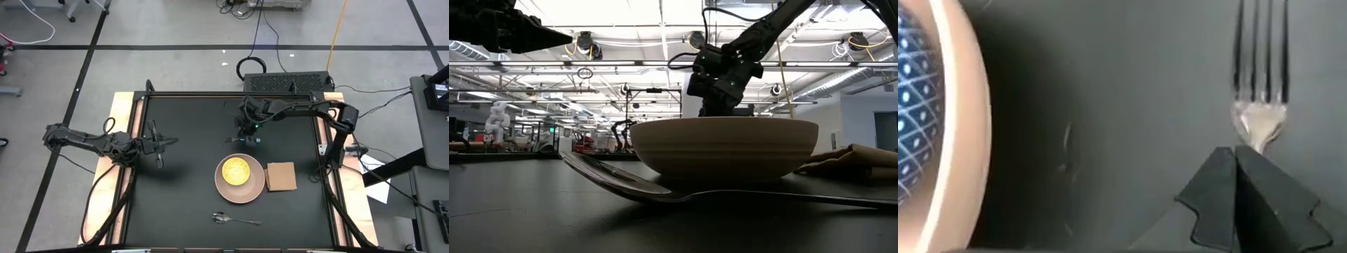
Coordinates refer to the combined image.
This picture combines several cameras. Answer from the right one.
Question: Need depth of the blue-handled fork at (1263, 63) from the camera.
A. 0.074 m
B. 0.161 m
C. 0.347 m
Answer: B

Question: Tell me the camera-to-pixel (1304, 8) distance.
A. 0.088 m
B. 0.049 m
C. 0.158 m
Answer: C

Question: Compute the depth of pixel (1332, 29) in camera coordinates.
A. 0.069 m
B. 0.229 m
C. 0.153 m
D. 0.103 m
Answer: C

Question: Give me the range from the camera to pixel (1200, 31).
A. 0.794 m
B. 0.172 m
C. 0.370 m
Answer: B

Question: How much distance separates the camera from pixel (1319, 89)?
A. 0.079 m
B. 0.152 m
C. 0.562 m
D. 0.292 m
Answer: B

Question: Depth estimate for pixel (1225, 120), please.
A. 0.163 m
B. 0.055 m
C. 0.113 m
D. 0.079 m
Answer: A

